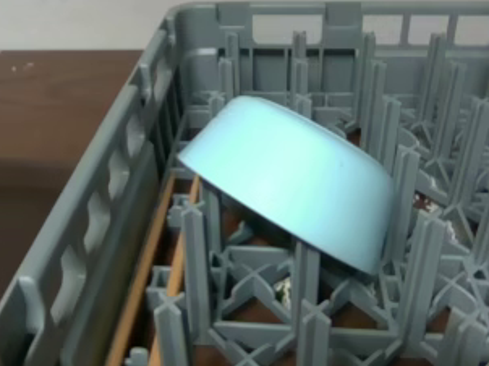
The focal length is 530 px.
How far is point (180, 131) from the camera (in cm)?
43.1
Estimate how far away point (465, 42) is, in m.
0.504
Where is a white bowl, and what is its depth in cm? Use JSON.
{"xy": [261, 153], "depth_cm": 23.6}
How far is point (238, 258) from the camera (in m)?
0.316
